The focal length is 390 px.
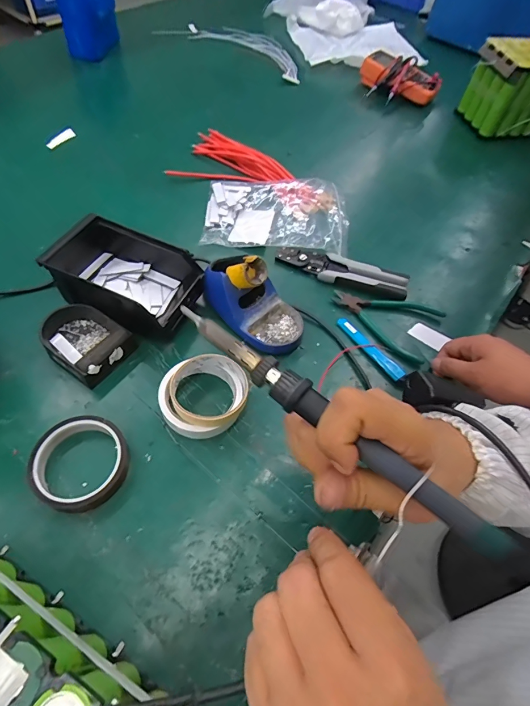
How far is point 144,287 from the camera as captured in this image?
0.511m

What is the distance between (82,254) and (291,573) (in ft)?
1.639

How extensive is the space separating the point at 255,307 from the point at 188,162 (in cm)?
37.8

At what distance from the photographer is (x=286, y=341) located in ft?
1.619

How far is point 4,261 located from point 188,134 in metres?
0.410

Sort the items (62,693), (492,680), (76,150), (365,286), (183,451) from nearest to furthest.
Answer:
(62,693) → (492,680) → (183,451) → (365,286) → (76,150)

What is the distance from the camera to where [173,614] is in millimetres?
334

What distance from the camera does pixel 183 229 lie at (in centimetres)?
60.0

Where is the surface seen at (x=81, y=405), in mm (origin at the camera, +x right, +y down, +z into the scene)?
(-207, 59, 434)

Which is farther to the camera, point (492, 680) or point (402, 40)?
point (402, 40)

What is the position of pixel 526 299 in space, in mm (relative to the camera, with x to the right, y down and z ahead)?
(978, -200, 1466)

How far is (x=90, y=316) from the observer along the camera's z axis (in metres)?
0.493

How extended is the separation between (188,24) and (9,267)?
33.65 inches

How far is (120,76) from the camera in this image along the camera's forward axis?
0.916 meters

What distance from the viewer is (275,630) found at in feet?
0.563

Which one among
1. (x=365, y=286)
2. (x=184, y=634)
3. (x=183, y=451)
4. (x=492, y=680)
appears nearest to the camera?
(x=492, y=680)

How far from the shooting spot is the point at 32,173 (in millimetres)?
625

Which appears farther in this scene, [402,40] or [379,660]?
[402,40]

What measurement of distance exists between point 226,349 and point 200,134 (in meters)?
0.639

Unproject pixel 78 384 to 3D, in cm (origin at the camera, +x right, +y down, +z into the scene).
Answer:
(-21.9, 3.6, 44.9)

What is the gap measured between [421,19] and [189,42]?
65.9 cm

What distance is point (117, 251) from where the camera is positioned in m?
0.534

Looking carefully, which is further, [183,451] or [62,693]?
[183,451]
